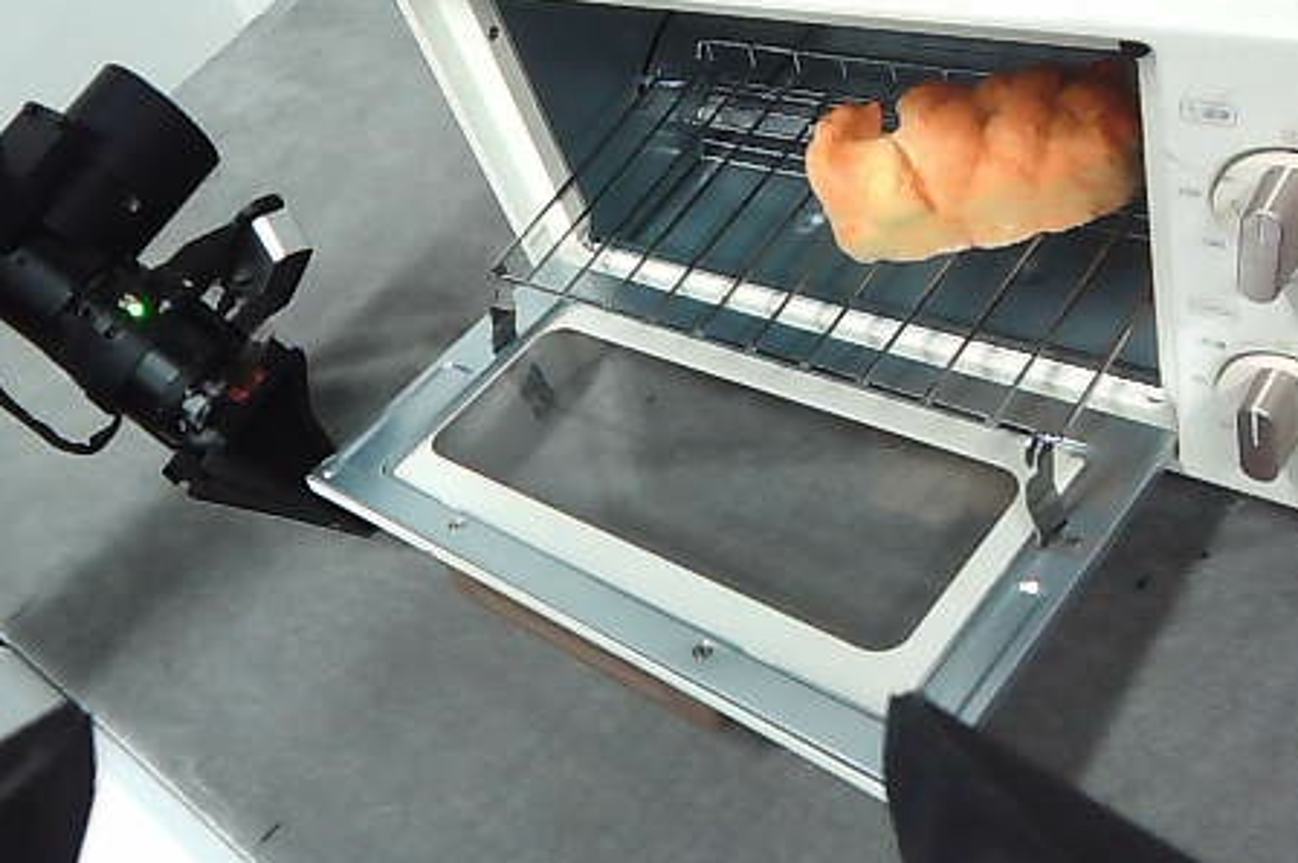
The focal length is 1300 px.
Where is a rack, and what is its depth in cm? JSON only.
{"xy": [688, 227], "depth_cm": 61.6}
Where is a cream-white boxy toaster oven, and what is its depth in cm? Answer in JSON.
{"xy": [798, 476], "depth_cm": 52.9}
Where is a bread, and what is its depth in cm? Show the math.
Position in the image: (1024, 154)
Opposite edges: (962, 85), (988, 245)
Apparent size = sqrt((988 - 962)**2 + (245 - 85)**2) = 162 px
True size ~ 5.5 cm
Distance = focal length * true size / apparent size = 1300 * 5.5 / 162 = 44.1 cm
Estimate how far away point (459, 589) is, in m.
0.559
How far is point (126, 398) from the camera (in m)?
0.546
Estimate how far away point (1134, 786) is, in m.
0.402
